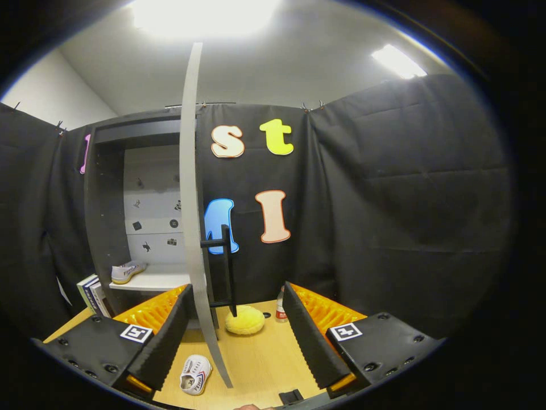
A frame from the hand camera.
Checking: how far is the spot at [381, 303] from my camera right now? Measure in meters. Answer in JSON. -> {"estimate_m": 0.656}
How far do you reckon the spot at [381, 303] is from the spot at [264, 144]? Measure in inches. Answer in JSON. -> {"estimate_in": 44.1}
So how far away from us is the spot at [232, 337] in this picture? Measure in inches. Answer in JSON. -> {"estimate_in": 22.1}
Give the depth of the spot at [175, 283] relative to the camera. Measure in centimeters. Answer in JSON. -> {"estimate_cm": 50.1}
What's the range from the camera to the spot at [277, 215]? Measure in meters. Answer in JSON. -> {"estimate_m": 0.965}
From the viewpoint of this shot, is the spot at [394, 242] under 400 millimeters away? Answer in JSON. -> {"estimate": false}
